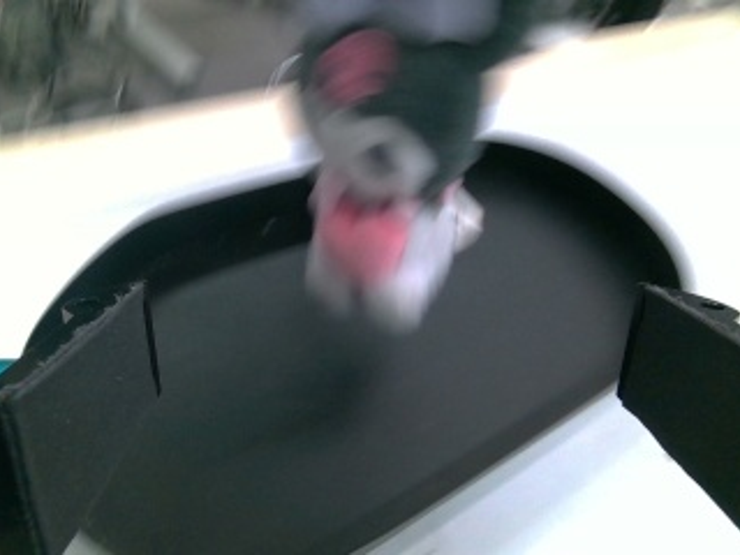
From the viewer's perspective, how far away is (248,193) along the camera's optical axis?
0.767 ft

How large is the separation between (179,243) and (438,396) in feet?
0.441

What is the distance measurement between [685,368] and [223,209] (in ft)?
0.638

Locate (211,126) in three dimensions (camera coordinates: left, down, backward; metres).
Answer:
(0.107, -0.102, -0.330)

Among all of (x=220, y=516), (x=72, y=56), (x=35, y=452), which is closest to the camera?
(x=35, y=452)

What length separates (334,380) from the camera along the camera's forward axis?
209 millimetres

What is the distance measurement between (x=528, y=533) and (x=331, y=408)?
0.280ft

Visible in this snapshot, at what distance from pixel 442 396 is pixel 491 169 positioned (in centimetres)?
15.3

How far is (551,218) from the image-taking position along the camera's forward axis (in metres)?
0.300

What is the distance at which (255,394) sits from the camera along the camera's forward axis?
0.199 m

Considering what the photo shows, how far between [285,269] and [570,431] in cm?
14.5

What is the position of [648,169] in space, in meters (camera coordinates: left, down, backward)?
(-0.189, -0.073, -0.353)

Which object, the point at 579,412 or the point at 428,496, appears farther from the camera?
the point at 579,412

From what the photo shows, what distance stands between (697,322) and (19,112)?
1.582 meters

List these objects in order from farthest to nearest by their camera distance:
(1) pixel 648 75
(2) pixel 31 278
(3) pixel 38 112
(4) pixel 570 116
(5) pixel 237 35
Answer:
(5) pixel 237 35, (3) pixel 38 112, (1) pixel 648 75, (4) pixel 570 116, (2) pixel 31 278

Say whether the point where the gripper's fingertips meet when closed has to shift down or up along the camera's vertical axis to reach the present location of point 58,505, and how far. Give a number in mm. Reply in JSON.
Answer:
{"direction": "down", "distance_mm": 22}

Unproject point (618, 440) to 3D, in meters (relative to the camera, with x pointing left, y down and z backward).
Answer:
(-0.104, 0.069, -0.218)

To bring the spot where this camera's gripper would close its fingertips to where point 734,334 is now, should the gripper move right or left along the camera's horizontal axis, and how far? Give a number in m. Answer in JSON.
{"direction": "right", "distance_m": 0.053}

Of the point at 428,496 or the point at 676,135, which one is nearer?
the point at 428,496

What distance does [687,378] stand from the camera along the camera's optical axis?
86 mm

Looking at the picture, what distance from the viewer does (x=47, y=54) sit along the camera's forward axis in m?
1.309

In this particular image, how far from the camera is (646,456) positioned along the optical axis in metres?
0.215

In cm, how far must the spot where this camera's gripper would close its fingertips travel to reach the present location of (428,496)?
10.5

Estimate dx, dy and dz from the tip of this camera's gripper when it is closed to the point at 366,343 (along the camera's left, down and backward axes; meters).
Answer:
(0.004, 0.022, -0.110)

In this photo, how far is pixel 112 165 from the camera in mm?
288

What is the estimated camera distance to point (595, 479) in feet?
0.672
